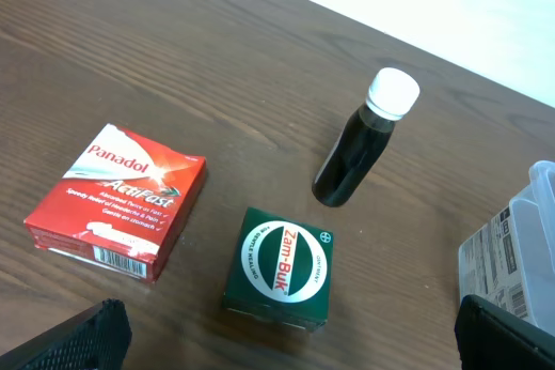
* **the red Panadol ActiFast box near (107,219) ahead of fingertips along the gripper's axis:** 0.096 m
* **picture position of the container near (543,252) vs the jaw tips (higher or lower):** higher
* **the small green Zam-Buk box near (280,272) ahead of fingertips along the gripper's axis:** 0.098 m
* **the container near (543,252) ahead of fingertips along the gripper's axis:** 0.101 m
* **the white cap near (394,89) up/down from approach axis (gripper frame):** up 0.035 m
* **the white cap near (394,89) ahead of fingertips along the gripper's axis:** 0.154 m
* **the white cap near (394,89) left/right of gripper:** right
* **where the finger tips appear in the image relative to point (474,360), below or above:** above
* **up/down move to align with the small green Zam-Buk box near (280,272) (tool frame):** down 0.064 m
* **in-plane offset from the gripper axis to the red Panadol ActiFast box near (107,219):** left 0.098 m, down 0.027 m
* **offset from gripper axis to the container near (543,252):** right 0.159 m, down 0.052 m
